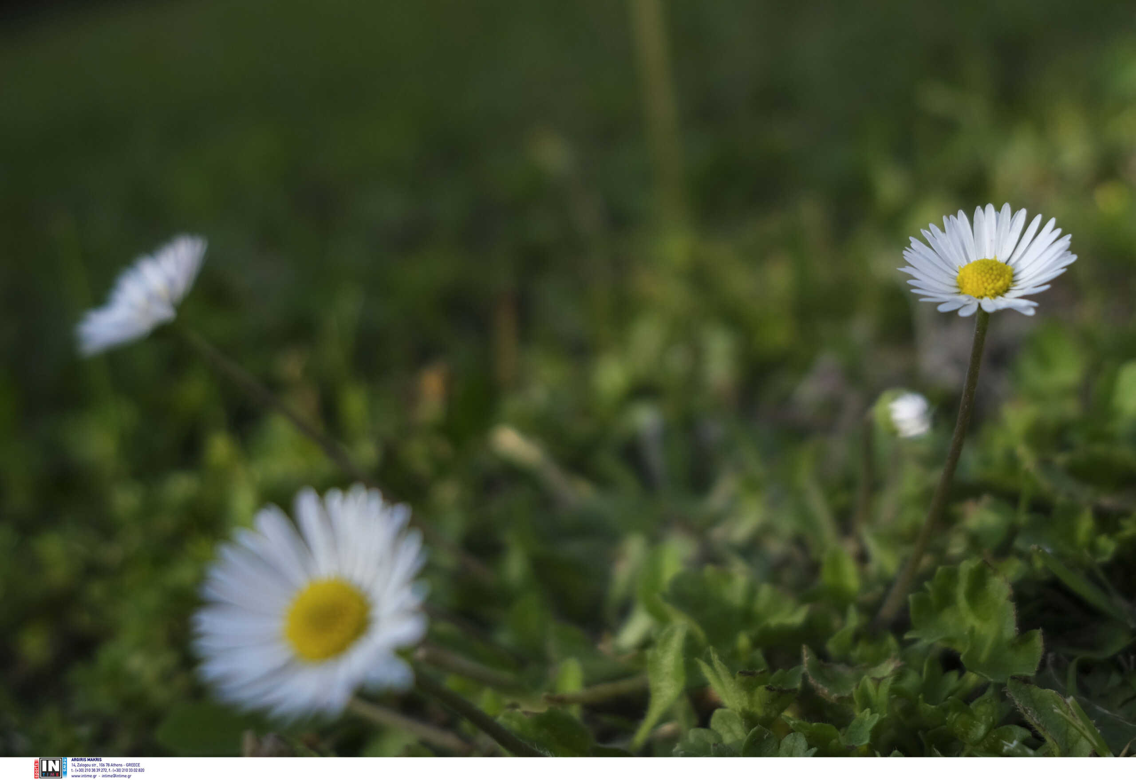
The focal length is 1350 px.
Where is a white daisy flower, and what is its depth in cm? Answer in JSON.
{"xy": [313, 605], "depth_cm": 12.2}
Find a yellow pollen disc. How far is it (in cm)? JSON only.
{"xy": [326, 619], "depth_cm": 12.0}
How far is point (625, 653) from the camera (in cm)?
14.8
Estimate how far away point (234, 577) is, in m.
0.128
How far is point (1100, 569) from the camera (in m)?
0.136
